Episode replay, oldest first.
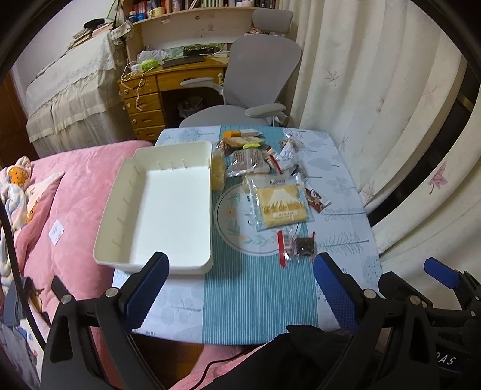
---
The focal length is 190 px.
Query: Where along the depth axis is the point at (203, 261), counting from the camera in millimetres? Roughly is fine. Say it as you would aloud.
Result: Three hundred seventy-one millimetres
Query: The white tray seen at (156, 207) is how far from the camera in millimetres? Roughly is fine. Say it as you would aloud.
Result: Four hundred forty-three millimetres
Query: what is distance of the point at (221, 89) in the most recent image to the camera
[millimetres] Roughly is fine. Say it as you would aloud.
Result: One thousand fifty-four millimetres
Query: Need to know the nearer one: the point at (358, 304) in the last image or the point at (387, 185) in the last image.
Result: The point at (358, 304) in the last image
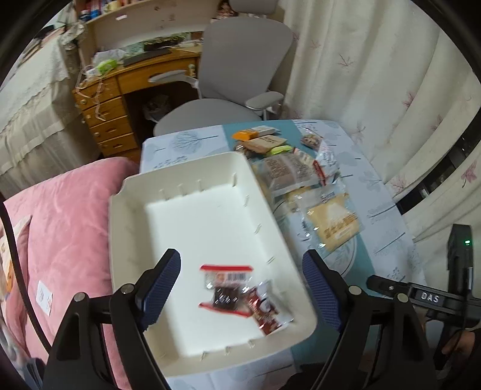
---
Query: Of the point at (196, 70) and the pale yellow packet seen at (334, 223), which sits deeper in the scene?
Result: The point at (196, 70)
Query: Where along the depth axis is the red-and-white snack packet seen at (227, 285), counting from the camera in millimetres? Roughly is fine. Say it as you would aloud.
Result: Two hundred eighty-seven millimetres
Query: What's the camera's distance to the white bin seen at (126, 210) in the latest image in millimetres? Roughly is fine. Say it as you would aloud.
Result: Three hundred eleven millimetres
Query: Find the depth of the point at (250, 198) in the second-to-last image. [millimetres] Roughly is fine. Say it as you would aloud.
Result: Four hundred sixty-two millimetres
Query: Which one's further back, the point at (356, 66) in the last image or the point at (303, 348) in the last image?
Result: The point at (356, 66) in the last image
